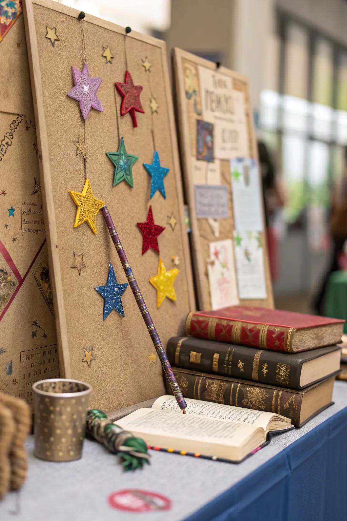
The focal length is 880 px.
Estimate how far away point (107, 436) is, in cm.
110.8
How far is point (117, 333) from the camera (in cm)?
127.5
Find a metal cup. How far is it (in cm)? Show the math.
Position in the image: (60, 419)
Opposite edges: (57, 460), (63, 378)
Size in the image = sqrt((63 - 57)^2 + (460 - 378)^2) = 82 px
Physical size ≈ 10.1 cm
Distance from the camera = focal length * physical size / size in the image = 880 * 10.1 / 82 = 108.4 cm
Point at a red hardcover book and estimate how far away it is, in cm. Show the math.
Position in the image: (265, 327)
Opposite edges: (185, 323), (342, 334)
Size in the image = sqrt((342 - 185)^2 + (334 - 323)^2) = 157 px
Physical size ≈ 23.8 cm
Distance from the camera = focal length * physical size / size in the image = 880 * 23.8 / 157 = 133.4 cm
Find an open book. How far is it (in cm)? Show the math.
Position in the image: (204, 427)
Opposite edges: (116, 421), (291, 427)
Size in the image = sqrt((291 - 116)^2 + (427 - 421)^2) = 175 px
Physical size ≈ 23.1 cm
Distance from the camera = focal length * physical size / size in the image = 880 * 23.1 / 175 = 116.2 cm
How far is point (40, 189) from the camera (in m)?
1.212
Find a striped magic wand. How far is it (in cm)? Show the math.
Position in the image: (144, 310)
Opposite edges: (102, 207), (185, 412)
Size in the image = sqrt((185 - 102)^2 + (412 - 207)^2) = 221 px
Physical size ≈ 31.6 cm
Distance from the camera = focal length * physical size / size in the image = 880 * 31.6 / 221 = 125.8 cm
